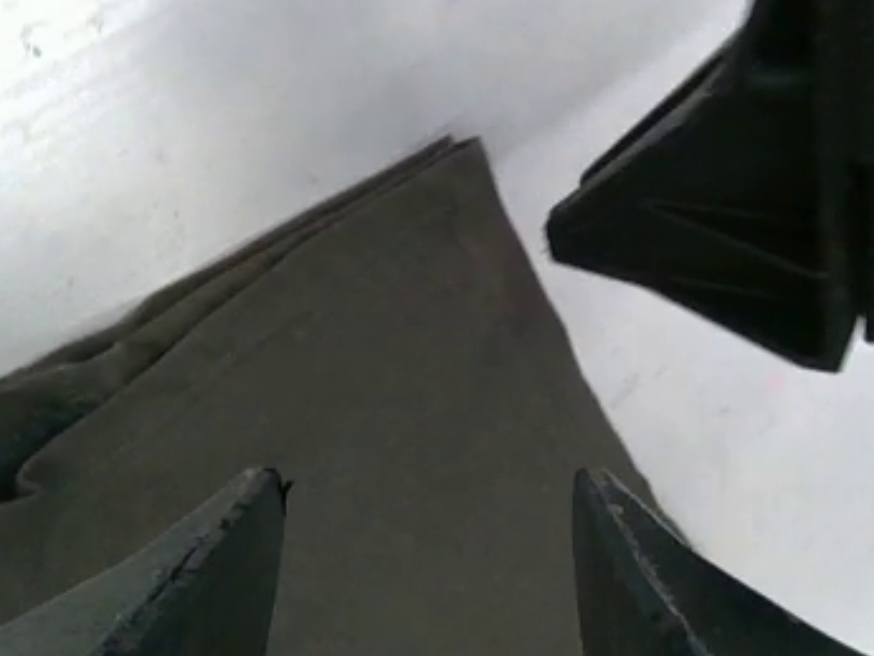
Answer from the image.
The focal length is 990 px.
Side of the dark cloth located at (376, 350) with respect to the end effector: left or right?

left

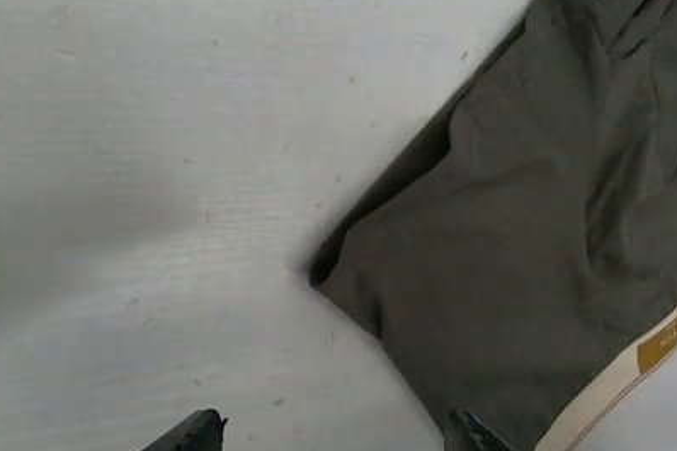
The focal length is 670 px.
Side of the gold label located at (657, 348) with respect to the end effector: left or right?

right

